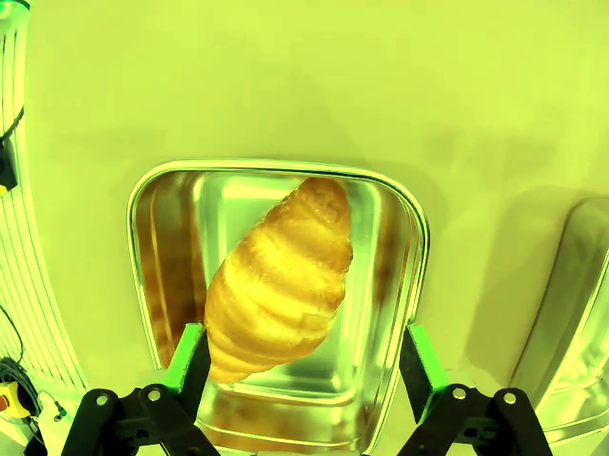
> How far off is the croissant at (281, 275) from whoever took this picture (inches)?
Somewhere near 6.1 in.
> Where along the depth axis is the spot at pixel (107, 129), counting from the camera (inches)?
About 7.1 in.
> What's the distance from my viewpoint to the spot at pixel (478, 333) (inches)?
8.0 in, roughly.
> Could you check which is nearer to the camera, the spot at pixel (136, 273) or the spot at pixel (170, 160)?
Should be the spot at pixel (136, 273).
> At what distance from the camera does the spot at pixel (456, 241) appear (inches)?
Roughly 7.3 in.
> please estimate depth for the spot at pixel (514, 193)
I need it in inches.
It's about 6.7 in away.
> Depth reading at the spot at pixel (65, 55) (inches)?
Around 6.5 in.
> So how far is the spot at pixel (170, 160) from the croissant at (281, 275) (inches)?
Around 3.7 in.
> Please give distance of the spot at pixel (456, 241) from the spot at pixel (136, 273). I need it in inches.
It comes to 6.7 in.
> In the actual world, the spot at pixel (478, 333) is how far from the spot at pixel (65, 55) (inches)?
Straight line: 13.1 in.
